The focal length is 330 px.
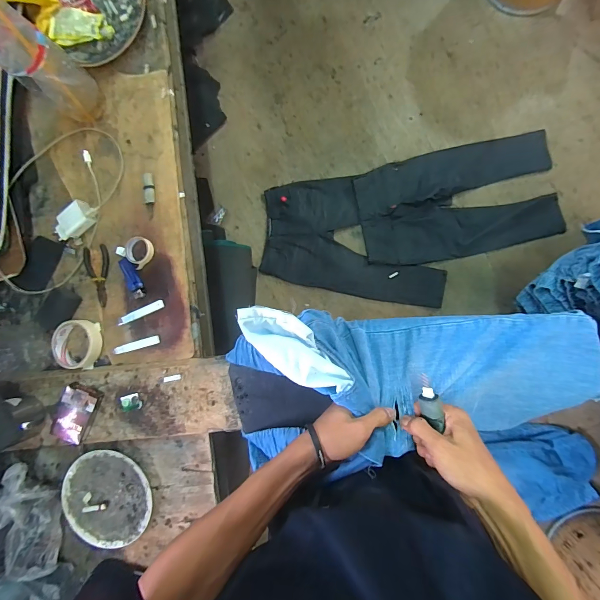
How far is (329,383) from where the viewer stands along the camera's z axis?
1.342ft

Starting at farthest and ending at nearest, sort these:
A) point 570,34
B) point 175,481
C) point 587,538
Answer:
point 570,34 > point 587,538 > point 175,481

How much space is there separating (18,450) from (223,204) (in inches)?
42.52

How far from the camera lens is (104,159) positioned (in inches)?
24.60

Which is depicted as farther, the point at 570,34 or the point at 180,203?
the point at 570,34

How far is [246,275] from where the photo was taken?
1.291 metres

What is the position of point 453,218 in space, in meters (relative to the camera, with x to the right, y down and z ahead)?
(0.607, -0.318, 1.285)

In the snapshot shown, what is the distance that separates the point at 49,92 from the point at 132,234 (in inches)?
10.56

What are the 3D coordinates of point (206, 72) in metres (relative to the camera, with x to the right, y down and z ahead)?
(-0.393, -0.959, 1.384)

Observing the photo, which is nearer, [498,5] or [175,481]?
[175,481]

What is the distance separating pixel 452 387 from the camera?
17.57 inches

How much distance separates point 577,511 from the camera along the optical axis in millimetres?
1158

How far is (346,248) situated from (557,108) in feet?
3.082

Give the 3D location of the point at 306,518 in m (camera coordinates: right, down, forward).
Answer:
(0.008, 0.233, 0.348)

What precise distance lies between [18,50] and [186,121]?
270mm

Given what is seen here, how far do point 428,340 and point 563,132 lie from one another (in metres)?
1.293

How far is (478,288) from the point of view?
1323mm

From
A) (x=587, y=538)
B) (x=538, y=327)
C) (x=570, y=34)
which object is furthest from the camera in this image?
(x=570, y=34)

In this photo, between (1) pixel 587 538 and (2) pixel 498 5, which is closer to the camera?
(1) pixel 587 538

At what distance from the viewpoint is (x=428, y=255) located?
1.280 meters

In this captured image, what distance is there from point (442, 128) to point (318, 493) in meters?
1.389

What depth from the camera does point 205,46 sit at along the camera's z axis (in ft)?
4.589

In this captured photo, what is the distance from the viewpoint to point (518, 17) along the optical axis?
125.3 centimetres
